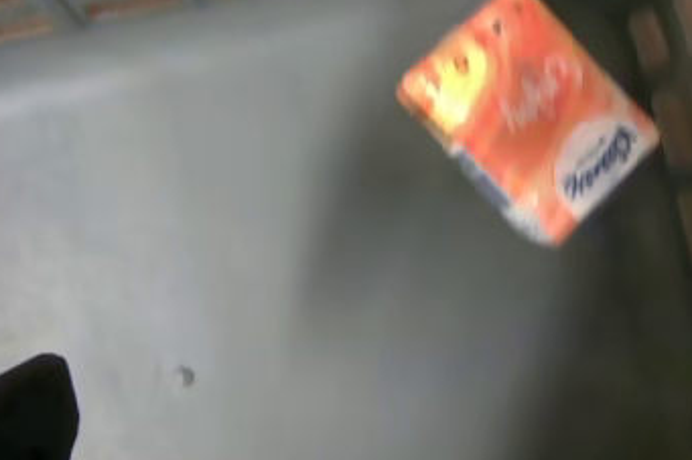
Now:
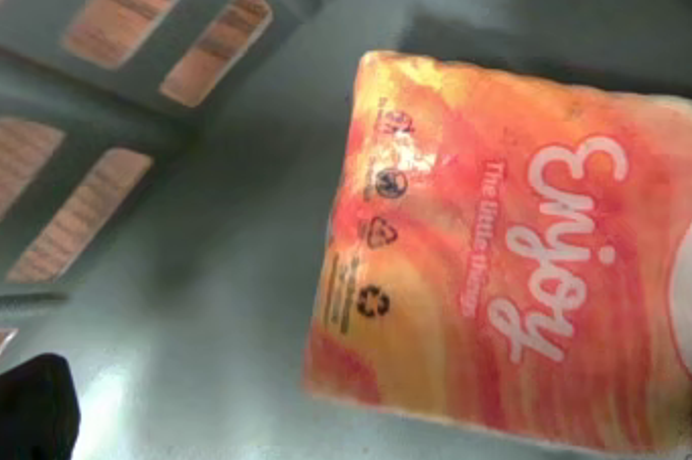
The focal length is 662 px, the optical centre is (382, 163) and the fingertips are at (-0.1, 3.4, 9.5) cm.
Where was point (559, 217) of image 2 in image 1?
[545, 83]
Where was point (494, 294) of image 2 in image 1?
[505, 94]
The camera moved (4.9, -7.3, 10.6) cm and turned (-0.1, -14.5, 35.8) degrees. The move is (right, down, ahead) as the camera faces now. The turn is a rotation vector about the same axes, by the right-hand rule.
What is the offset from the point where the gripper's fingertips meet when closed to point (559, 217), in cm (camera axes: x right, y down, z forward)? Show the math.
Same point in image 1: (545, 83)
Lens distortion: small
Without the rotation = (545, 83) rotated by (0.1, 14.5, -35.8) degrees = (638, -66)
Shift in y = -66 - 217 = -283 px
Pixels from centre = -66 - 163 = -229 px
Depth = (focal length × move down - pixels from centre × move ahead) / shift = (662 × (-7.3) - (-229) × 10.6) / (-283) = (-4832.6 - (-2427.4)) / (-283) = -2405.2 / (-283) = 8.5 cm
Right of the camera = (x - centre x) × depth / focal length = (559 - 382) × 8.5 / 662 = 2.3 cm
Down from the camera = (y - centre y) × depth / focal length = (217 - 163) × 8.5 / 662 = 0.7 cm
Offset = (right, down, depth) - fingertips = (2.3, 0.7, 8.5) - (-0.1, 3.4, 9.5) = (2.4, -2.7, -1.0) cm
Between the fingers? no
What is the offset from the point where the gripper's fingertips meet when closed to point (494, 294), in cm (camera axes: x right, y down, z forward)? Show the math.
Same point in image 1: (505, 94)
Lens distortion: small
Without the rotation = (505, 94) rotated by (0.1, 14.5, -35.8) degrees = (608, -28)
Shift in y = -28 - 294 = -322 px
Pixels from centre = -28 - 163 = -191 px
Depth = (focal length × move down - pixels from centre × move ahead) / shift = (662 × (-7.3) - (-191) × 10.6) / (-322) = (-4832.6 - (-2024.6)) / (-322) = -2808 / (-322) = 8.7 cm
Right of the camera = (x - centre x) × depth / focal length = (494 - 382) × 8.7 / 662 = 1.5 cm
Down from the camera = (y - centre y) × depth / focal length = (294 - 163) × 8.7 / 662 = 1.7 cm
Offset = (right, down, depth) - fingertips = (1.5, 1.7, 8.7) - (-0.1, 3.4, 9.5) = (1.6, -1.7, -0.8) cm
Between the fingers? no
